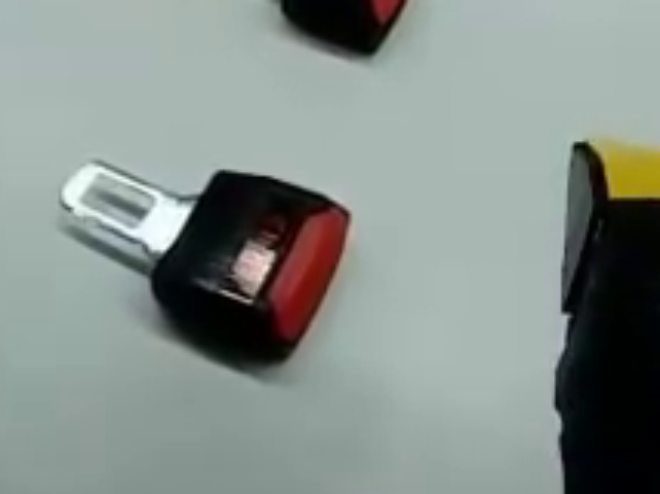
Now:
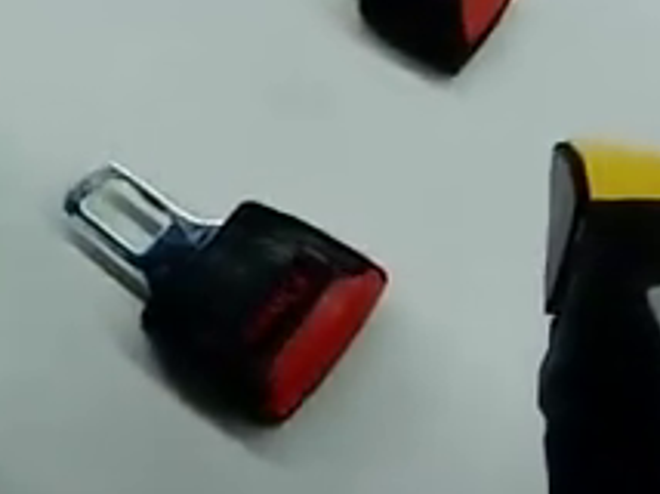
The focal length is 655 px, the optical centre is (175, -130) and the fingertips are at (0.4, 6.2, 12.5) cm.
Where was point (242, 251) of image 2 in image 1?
[223, 212]
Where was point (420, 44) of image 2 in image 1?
[339, 32]
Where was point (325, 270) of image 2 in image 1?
[297, 214]
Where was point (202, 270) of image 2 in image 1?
[192, 234]
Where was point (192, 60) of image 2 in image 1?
[145, 69]
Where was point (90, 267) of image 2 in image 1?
[90, 253]
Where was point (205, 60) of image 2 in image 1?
[155, 68]
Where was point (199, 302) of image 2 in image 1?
[195, 260]
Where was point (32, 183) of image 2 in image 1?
[25, 191]
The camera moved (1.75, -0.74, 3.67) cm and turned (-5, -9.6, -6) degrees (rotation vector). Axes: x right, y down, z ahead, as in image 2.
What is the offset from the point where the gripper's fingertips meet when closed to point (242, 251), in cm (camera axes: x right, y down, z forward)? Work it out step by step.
Match in image 1: (223, 212)
Lens distortion: too large to triangulate
Depth: about 13.8 cm
Right of the camera: about 1.6 cm
Down from the camera: about 9.2 cm
Offset = (right, down, depth) - fingertips = (1.6, 9.2, 13.8) - (0.4, 6.2, 12.5) = (1.2, 3.0, 1.3) cm
Between the fingers? no
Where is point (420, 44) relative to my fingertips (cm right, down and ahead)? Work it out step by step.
Match in image 1: (339, 32)
Lens distortion: too large to triangulate
Depth: about 20.7 cm
Right of the camera: about 8.4 cm
Down from the camera: about 6.0 cm
Offset = (right, down, depth) - fingertips = (8.4, 6.0, 20.7) - (0.4, 6.2, 12.5) = (8.0, -0.2, 8.2) cm
Between the fingers? no
